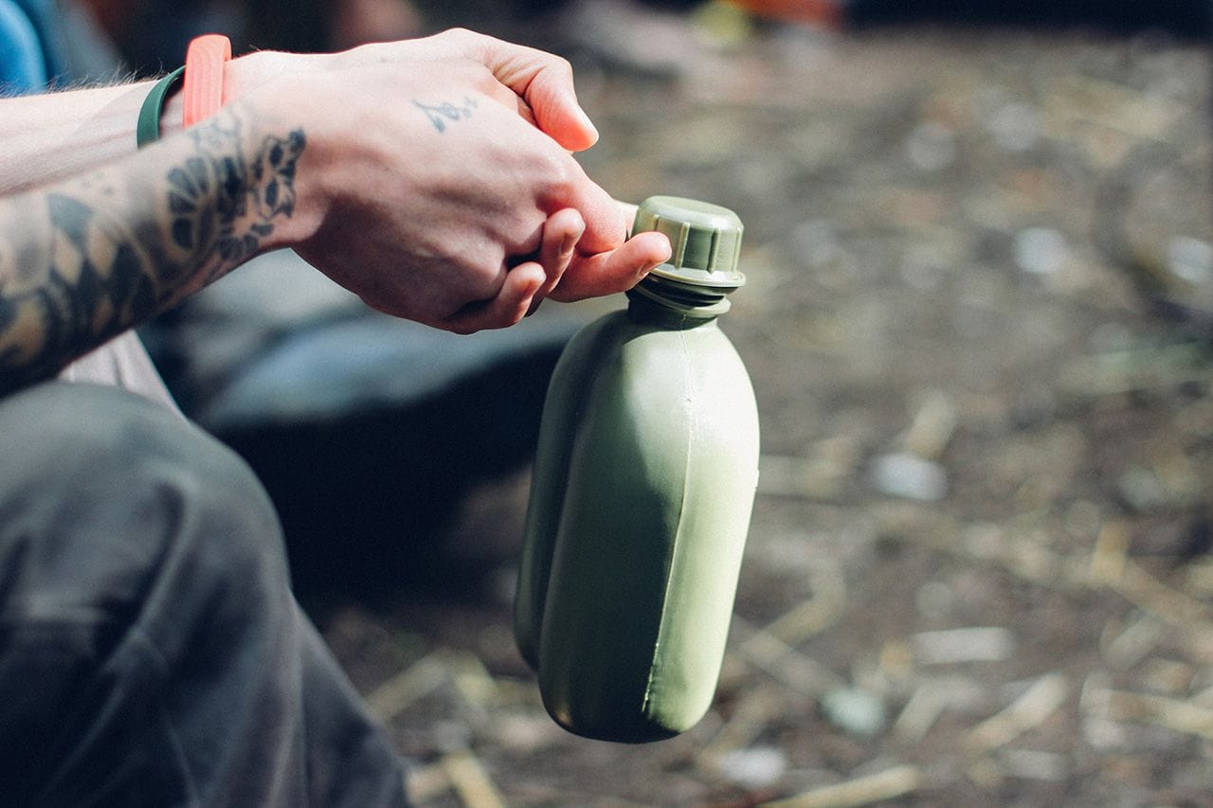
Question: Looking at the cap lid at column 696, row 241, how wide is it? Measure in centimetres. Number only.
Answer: 3.4

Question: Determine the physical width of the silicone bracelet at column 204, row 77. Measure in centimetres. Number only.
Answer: 1.5

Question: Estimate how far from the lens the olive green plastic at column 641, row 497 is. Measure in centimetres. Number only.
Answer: 68.3

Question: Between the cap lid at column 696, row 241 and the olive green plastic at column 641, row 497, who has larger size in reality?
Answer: olive green plastic

